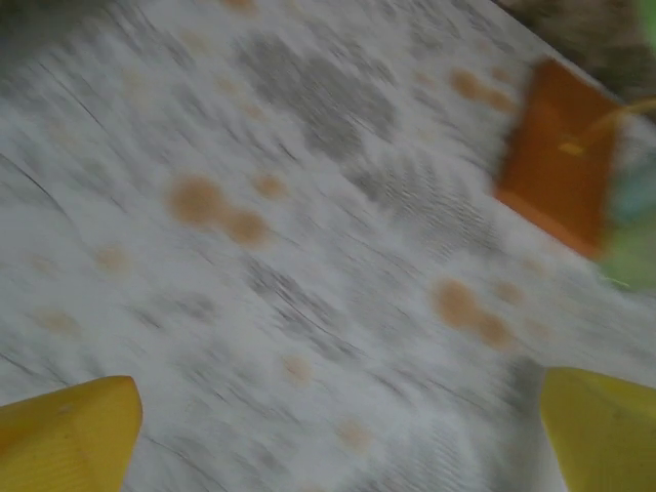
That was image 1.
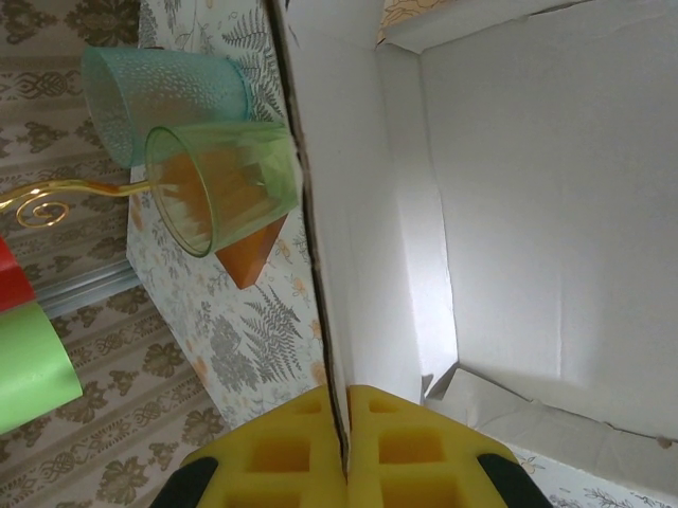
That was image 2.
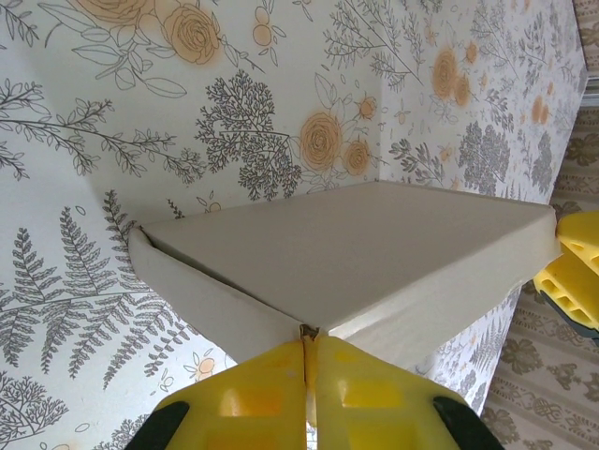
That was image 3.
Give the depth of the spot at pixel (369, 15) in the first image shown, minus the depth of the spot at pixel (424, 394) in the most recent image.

13.4 inches

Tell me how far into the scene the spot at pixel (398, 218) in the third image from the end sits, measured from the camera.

13.1 inches

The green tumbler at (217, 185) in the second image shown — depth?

9.1 inches

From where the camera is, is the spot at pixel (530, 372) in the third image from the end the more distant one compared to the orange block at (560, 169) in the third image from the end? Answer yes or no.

No

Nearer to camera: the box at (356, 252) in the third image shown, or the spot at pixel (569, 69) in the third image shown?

The box at (356, 252) in the third image shown

